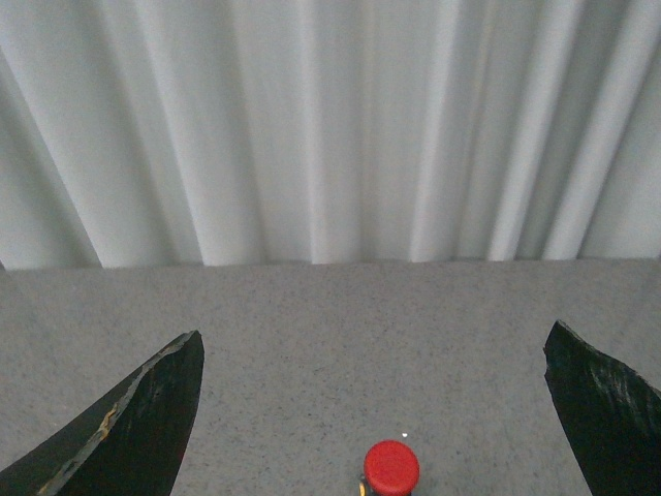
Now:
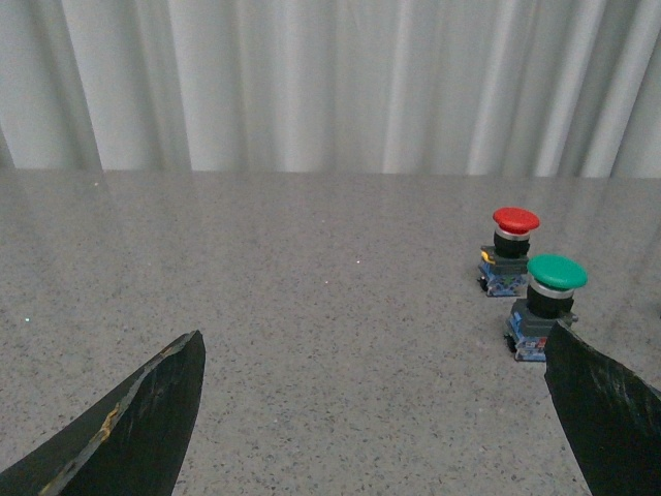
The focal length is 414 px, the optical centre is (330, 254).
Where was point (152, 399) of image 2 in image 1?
on the gripper
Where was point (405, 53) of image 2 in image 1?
[306, 127]
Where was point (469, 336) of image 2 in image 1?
out of view
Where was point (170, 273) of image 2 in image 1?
out of view
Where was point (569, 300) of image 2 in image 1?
out of view
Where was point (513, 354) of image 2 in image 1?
out of view
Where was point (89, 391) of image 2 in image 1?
out of view
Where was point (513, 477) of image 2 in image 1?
out of view
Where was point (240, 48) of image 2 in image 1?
[108, 122]
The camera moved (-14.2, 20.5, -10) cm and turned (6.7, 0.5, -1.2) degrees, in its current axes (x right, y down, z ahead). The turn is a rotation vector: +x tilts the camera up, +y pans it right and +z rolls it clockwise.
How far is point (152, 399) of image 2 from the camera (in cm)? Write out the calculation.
Match in image 1: it moves with the camera, so can't triangulate
Depth ≈ 7.4 cm
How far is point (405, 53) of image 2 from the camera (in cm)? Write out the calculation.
Match in image 1: (306, 127)
Lens distortion: small
With the camera's turn undone = (306, 127) rotated by (-6.7, -0.5, 1.2) degrees = (305, 178)
Disparity in y = 178 - 53 = 125 px
Pixels from centre = 178 - 254 = -76 px
Depth = (focal length * move down - pixels from centre * move ahead) / disparity = (414 * 20.5 - (-76) * (-10)) / 125 = (8487 - 760) / 125 = 7727 / 125 = 61.8 cm
